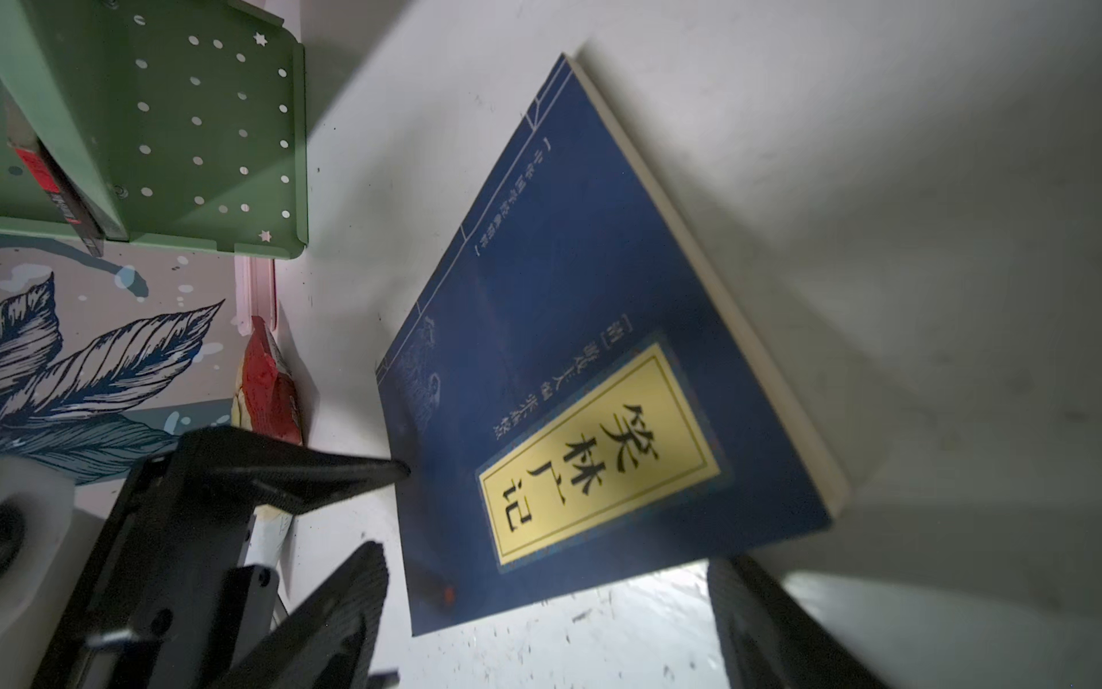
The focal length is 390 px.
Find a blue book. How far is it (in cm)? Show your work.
Pixel: (606, 438)
Edges: (519, 124), (634, 574)
Size in the image = sqrt((634 - 519)^2 + (574 - 124)^2) = 464 px
True size ≈ 13.5 cm
Depth = focal length * true size / size in the image = 390 * 13.5 / 464 = 11.3 cm
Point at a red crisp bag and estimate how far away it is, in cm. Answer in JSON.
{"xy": [266, 400], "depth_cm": 37.1}
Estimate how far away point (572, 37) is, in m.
0.125
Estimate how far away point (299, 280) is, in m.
0.393
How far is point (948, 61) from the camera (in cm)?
6.6
